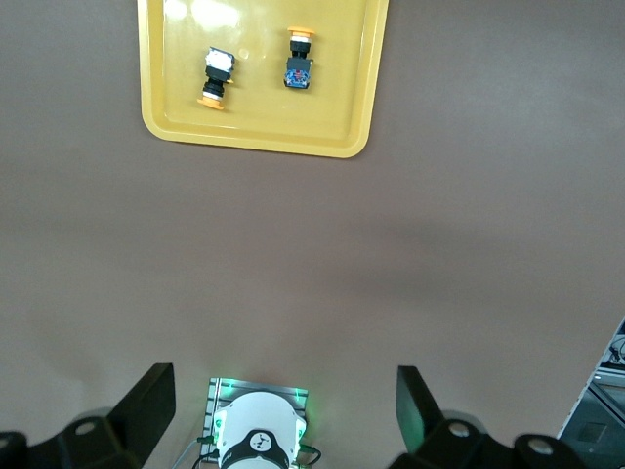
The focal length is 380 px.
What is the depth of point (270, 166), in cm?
60.9
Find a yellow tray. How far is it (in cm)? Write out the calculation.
Location: (254, 122)
Opposite edges: (141, 79), (377, 79)
Size in the image = 377 - 141 = 236 px
Real size ≈ 33.9 cm
Distance from the camera = focal length × real size / size in the image = 380 × 33.9 / 236 = 54.6 cm
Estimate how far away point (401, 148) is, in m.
0.61
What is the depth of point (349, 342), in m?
0.73
